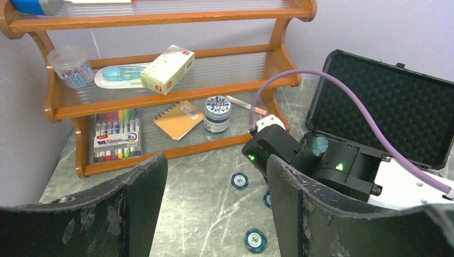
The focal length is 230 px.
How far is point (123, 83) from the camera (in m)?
0.448
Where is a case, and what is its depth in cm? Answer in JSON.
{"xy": [406, 97], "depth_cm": 55.6}
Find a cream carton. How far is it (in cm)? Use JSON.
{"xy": [163, 73], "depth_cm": 42.9}
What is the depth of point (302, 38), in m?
0.663
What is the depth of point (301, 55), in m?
0.711
